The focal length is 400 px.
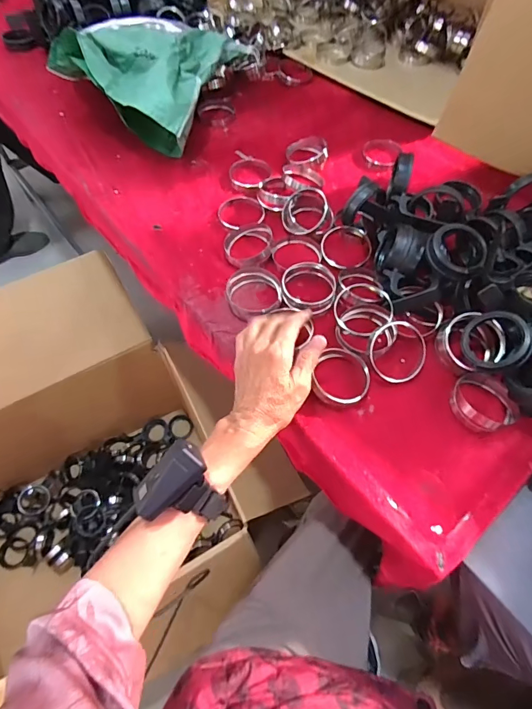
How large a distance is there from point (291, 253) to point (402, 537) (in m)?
0.400

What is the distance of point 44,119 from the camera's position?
751 mm

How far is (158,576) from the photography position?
35.1cm

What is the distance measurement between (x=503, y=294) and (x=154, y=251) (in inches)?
18.02

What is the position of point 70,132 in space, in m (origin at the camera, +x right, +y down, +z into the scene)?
(-0.360, -0.410, 0.733)

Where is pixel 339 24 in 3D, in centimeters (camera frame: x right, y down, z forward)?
(16.4, -74.1, 89.3)

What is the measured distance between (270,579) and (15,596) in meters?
0.780

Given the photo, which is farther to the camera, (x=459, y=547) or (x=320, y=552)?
(x=320, y=552)

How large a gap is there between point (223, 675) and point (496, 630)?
291 mm

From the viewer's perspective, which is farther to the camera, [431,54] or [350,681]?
[431,54]

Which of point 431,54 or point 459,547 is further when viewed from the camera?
point 431,54

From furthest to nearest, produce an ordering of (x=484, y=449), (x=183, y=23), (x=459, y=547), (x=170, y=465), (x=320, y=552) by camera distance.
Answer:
(x=183, y=23)
(x=320, y=552)
(x=484, y=449)
(x=459, y=547)
(x=170, y=465)

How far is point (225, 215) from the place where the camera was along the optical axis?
61.5 cm

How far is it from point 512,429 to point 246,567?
0.517 metres

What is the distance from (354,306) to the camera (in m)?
0.517

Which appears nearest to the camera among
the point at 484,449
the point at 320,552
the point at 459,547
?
the point at 459,547

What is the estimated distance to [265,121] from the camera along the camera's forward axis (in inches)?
29.73

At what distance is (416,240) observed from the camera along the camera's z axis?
50.2cm

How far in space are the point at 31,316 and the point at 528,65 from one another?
3.194 ft

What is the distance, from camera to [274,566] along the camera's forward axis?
58.7 cm

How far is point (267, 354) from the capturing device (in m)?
0.414

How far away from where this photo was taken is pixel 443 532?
1.317ft

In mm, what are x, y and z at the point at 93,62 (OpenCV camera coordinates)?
(-280, -472, 644)
